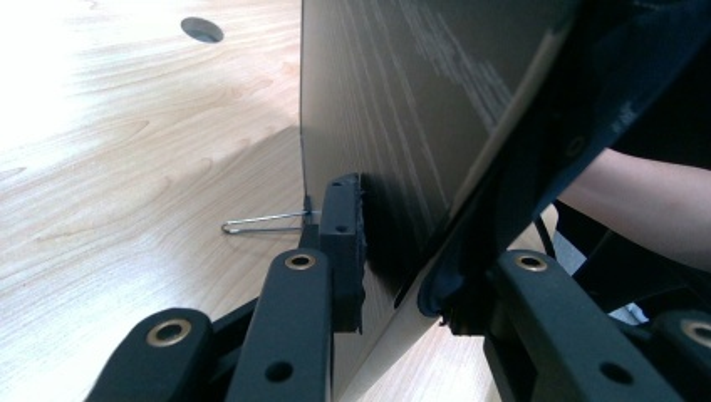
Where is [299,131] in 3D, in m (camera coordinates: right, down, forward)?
(-0.063, -0.079, 0.411)

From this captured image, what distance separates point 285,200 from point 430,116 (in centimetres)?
29.2

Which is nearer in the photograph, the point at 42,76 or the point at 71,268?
the point at 71,268

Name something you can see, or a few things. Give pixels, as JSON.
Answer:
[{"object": "thin wire stand", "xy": [264, 221]}, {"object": "thin board", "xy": [394, 126]}]

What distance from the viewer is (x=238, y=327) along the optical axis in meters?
0.072

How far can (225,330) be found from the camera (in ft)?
0.227

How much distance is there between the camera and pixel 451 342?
334mm

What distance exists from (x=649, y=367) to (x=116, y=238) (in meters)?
0.300

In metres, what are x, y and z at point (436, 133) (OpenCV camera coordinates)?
(0.014, -0.012, 0.065)

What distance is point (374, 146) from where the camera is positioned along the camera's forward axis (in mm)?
102

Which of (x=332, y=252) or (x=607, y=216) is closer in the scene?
(x=332, y=252)

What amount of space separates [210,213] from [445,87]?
28.1 centimetres

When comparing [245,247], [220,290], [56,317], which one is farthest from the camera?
[245,247]

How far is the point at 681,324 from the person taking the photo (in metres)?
0.062

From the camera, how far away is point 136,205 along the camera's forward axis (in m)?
0.281

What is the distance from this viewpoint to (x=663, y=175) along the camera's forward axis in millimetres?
365

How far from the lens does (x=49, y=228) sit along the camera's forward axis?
245mm

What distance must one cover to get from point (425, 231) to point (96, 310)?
0.817 ft
